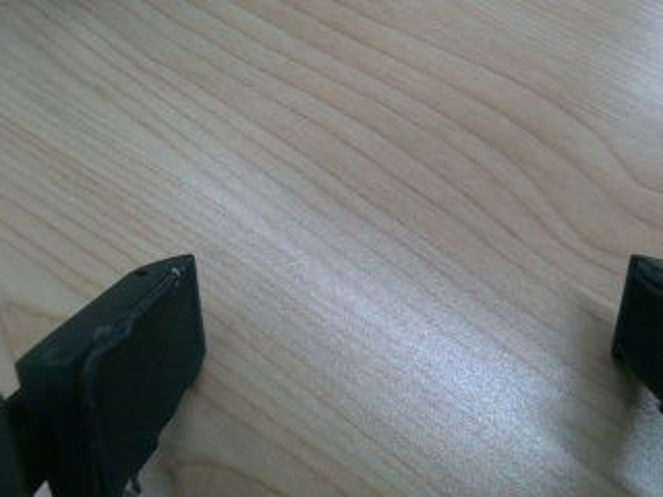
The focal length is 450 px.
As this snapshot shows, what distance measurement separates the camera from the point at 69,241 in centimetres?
11.8

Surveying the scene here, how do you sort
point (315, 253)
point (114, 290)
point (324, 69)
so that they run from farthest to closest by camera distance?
point (324, 69) → point (315, 253) → point (114, 290)

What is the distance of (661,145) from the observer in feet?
0.386

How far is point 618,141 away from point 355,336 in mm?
92

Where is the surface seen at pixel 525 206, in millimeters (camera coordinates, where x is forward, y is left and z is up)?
(112, -50, 11)

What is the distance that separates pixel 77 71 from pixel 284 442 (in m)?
0.130

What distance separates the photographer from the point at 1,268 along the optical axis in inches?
4.56

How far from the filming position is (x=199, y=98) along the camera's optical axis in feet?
0.452

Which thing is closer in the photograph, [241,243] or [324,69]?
[241,243]

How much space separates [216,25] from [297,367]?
0.118m

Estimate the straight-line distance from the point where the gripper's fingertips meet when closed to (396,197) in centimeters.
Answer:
2.0

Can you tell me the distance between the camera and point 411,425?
0.299 ft

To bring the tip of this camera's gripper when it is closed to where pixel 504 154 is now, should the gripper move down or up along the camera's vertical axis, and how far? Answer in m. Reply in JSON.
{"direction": "up", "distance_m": 0.032}

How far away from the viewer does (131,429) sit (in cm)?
6.5

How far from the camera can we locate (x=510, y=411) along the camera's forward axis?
91mm

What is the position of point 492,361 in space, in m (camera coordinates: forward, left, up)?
(0.096, -0.035, -0.025)

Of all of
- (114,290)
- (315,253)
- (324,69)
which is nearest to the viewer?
(114,290)

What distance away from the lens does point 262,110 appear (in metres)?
0.134

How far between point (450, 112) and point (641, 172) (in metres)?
0.054

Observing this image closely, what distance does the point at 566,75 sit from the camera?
13.2 cm

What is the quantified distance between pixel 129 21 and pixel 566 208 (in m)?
0.151

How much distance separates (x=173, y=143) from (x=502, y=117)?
0.094 m

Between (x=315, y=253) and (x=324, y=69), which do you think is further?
(x=324, y=69)

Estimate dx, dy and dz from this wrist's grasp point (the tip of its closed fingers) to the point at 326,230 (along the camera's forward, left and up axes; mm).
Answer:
(2, 19, 11)

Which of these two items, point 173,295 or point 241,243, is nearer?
point 173,295

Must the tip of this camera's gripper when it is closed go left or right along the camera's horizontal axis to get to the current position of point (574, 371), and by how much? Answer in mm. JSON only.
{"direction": "right", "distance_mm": 34}

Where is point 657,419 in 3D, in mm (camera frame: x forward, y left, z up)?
(87, -67, -35)
